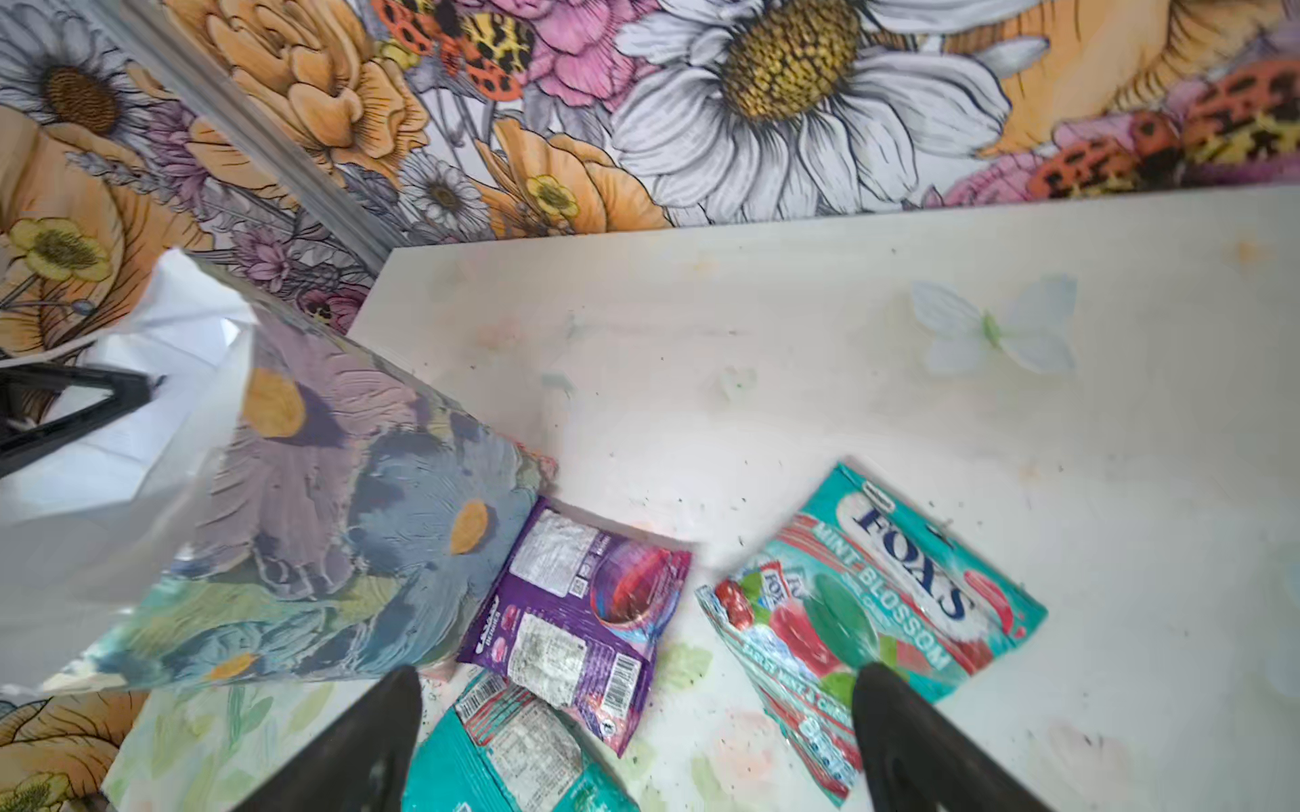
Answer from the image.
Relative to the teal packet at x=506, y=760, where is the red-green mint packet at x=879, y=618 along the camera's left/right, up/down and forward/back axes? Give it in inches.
9.2 to the right, 4.3 up, 1.8 back
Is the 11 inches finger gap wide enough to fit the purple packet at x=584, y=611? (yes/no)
Yes.
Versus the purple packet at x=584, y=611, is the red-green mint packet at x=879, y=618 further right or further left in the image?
right
